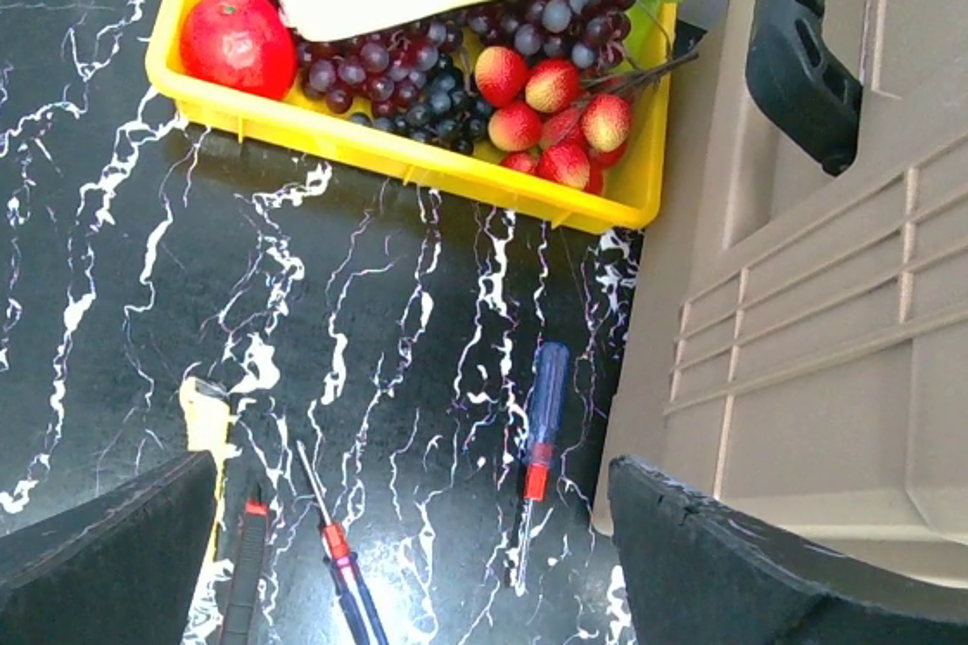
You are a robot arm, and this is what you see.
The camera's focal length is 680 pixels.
What forward advance puts the fingertips level with the blue-handled screwdriver located at 355,590? 101 mm
The yellow crate located at 415,153: still ahead of the fingertips after they advance 210 mm in the direction they face? Reply YES or NO. YES
How far does the blue-handled screwdriver located at 355,590 sit to either side of the jaws? Left: 40 mm
